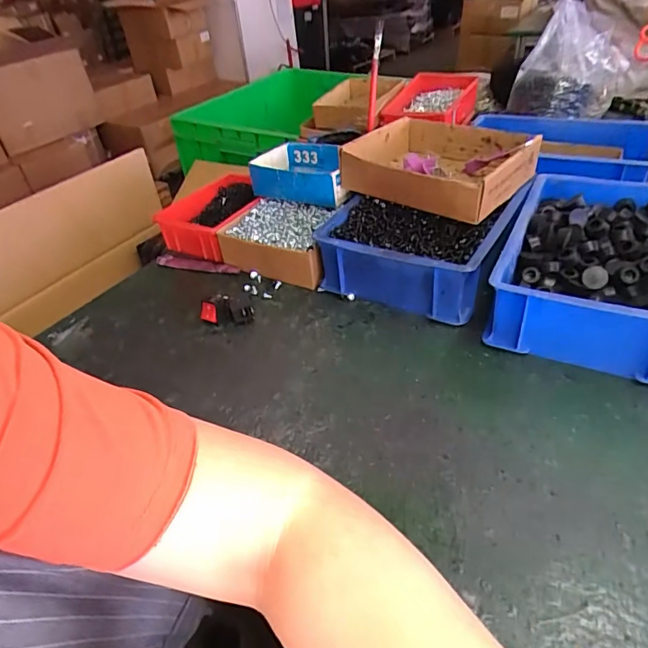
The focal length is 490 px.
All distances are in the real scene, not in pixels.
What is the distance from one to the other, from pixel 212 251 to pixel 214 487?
523 millimetres

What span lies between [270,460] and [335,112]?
2.724ft

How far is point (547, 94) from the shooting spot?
93.0 cm

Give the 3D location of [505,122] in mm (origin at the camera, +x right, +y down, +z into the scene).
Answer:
(322, -357, 864)

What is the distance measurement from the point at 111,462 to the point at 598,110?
49.72 inches

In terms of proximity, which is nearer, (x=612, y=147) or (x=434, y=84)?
(x=612, y=147)

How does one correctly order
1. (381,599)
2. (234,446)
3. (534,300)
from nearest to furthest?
(381,599), (234,446), (534,300)

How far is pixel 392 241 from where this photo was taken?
62.3 centimetres

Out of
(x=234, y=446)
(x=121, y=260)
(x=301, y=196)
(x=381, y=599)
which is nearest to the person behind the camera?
(x=381, y=599)

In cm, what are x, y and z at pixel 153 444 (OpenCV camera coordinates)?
(-7.6, 5.4, 21.9)

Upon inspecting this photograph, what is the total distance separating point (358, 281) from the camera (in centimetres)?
60.0

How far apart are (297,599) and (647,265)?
20.52 inches

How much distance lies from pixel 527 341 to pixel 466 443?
0.14 meters

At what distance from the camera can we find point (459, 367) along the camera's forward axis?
52.1 cm

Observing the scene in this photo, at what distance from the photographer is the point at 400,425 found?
461 mm

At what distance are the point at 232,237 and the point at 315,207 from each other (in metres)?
0.13

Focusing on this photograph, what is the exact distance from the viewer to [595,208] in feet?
2.02

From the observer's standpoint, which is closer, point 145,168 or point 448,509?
point 448,509

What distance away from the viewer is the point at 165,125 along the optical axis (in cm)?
246.4

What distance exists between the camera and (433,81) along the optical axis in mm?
980

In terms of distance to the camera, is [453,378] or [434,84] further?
[434,84]

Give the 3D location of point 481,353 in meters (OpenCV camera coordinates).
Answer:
(0.171, 0.032, 0.529)

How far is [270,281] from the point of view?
66.6cm
